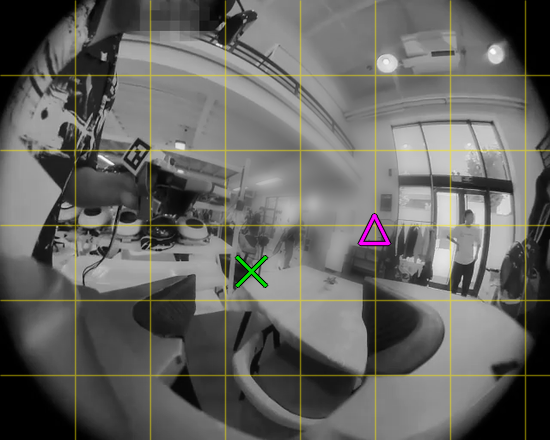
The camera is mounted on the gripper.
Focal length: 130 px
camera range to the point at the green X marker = 230 cm.
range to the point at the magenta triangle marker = 312 cm.
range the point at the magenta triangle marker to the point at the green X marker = 339 cm.
